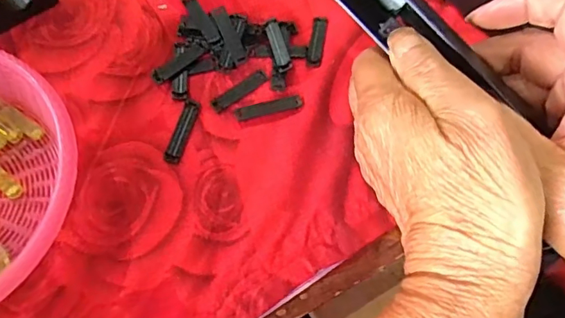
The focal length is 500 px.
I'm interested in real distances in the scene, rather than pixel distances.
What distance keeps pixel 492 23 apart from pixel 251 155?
16.8 cm

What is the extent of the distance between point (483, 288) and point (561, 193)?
0.186 ft

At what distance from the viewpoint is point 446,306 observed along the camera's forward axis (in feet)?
0.579

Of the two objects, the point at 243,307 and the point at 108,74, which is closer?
the point at 243,307

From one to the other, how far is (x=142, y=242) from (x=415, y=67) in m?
0.192

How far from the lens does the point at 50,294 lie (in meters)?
0.283

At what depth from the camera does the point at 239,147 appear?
33.4 centimetres

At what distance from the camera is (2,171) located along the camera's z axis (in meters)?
0.312

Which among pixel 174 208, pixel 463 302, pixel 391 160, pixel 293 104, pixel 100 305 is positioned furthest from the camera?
pixel 293 104

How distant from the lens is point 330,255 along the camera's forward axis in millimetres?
307

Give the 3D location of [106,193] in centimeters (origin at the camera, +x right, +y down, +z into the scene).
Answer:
(-11.1, 2.2, 31.2)

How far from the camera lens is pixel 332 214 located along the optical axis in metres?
0.320

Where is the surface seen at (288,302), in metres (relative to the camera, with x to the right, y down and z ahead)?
(0.004, 0.086, 0.299)

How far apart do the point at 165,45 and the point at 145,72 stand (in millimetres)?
25

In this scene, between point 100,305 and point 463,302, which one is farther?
point 100,305

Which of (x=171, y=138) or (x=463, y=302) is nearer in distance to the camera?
(x=463, y=302)

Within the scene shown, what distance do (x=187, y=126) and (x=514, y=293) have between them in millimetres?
228

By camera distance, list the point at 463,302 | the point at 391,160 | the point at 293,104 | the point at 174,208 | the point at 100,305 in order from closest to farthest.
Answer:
1. the point at 463,302
2. the point at 391,160
3. the point at 100,305
4. the point at 174,208
5. the point at 293,104

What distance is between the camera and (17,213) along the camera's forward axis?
1.005ft

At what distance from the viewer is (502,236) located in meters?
0.177

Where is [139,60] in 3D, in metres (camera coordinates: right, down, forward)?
(-0.101, -0.069, 0.349)

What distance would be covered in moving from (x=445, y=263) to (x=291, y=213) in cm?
14.6

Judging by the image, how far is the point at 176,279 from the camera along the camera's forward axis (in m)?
0.298
